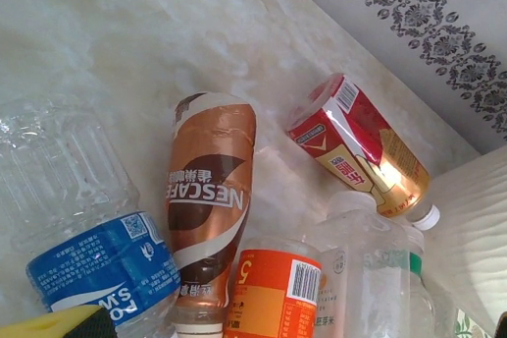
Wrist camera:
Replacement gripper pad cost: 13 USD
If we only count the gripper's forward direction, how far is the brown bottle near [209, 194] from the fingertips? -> 0.139 m
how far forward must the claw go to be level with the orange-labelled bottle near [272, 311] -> 0.108 m
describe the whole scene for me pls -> Several plastic bottles are grouped together on a pale, marble-patterned surface, some clear and some with colourful labels. A patterned strip with dark floral motifs runs across the top right corner, and a ribbed white object sits at the right edge.
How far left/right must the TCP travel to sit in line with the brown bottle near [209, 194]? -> left: 0.057 m
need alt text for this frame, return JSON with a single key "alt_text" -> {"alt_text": "Several plastic drink bottles lying on a pale marbled surface, seen from a robot's wrist camera"}
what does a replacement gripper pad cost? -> A replacement gripper pad costs 13 USD.
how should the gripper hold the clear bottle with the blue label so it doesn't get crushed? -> Gently, with low grip force
